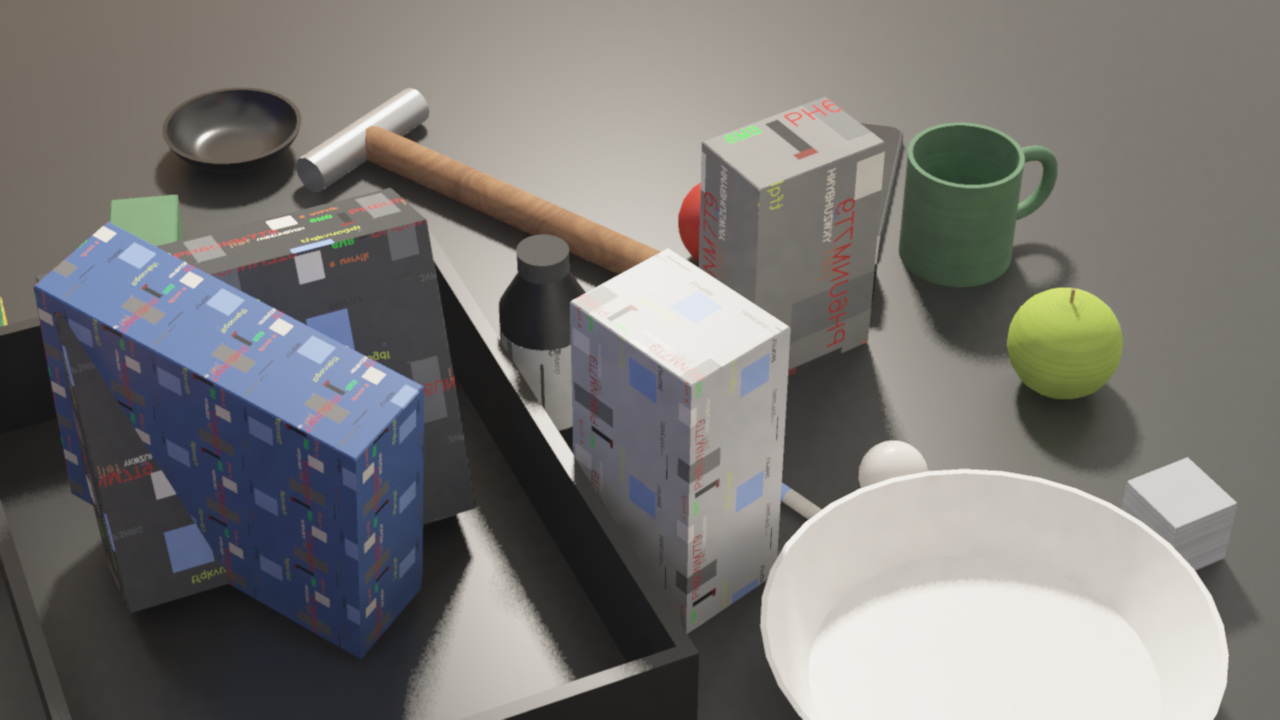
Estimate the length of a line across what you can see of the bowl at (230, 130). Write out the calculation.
Real size ~ 9.5 cm
Opposite edges: (162, 130), (298, 130)
Apparent size = 298 - 162 = 136 px
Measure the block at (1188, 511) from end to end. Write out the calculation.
Real size ~ 6.0 cm
Opposite edges: (1144, 475), (1227, 544)
Apparent size = sqrt((1227 - 1144)**2 + (544 - 475)**2) = 108 px
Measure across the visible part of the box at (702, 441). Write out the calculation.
Real size ~ 11.5 cm
Opposite edges: (573, 441), (783, 441)
Apparent size = 783 - 573 = 210 px
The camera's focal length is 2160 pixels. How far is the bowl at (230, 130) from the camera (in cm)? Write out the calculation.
Depth = focal length * real size / apparent size = 2160 * 9.5 / 136 = 150.9 cm
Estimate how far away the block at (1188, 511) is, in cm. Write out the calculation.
Depth = focal length * real size / apparent size = 2160 * 6.0 / 108 = 120.0 cm
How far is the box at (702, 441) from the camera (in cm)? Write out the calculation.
Depth = focal length * real size / apparent size = 2160 * 11.5 / 210 = 118.3 cm
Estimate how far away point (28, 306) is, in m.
1.399
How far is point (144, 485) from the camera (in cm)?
113.8
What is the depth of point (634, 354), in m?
1.091
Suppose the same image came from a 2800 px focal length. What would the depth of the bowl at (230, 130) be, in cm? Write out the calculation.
Depth = focal length * real size / apparent size = 2800 * 9.5 / 136 = 195.6 cm
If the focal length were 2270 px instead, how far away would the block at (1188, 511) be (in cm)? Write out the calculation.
Depth = focal length * real size / apparent size = 2270 * 6.0 / 108 = 126.1 cm
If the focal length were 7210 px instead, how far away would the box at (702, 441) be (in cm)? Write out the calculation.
Depth = focal length * real size / apparent size = 7210 * 11.5 / 210 = 394.8 cm
